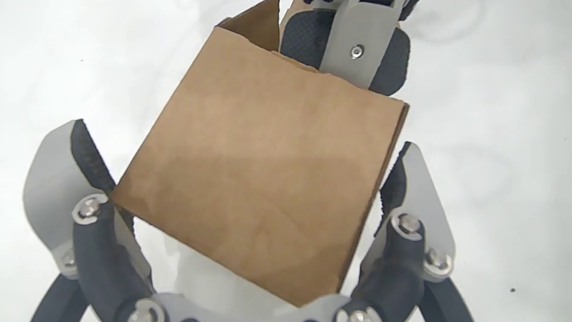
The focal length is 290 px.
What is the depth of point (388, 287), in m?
0.07
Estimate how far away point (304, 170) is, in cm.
9.3
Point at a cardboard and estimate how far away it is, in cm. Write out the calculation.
Location: (260, 165)
Edges: (177, 88), (371, 204)
Size in pixels = √((371 − 177)² + (204 − 88)²) = 226 px
Actual size ≈ 7.8 cm
Distance from the camera = focal length × actual size / size in pixels = 290 × 7.8 / 226 = 10.0 cm
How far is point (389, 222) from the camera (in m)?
0.08
